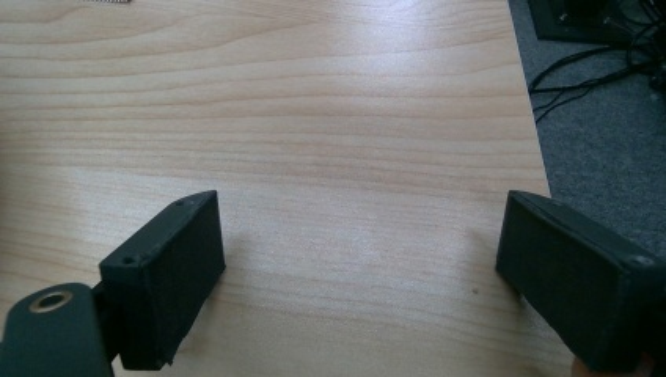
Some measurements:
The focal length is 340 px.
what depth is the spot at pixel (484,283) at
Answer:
The spot at pixel (484,283) has a depth from the camera of 9.9cm.
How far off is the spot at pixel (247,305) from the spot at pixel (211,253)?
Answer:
The Euclidean distance from the spot at pixel (211,253) to the spot at pixel (247,305) measures 2.3cm.
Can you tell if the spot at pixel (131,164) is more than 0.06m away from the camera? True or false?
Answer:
True.
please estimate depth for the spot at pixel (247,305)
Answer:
The distance between the lens and the spot at pixel (247,305) is 9.6cm.
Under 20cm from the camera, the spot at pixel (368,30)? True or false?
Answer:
True.
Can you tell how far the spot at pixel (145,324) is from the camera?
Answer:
From the viewpoint of this photo, the spot at pixel (145,324) is 6.1cm away.
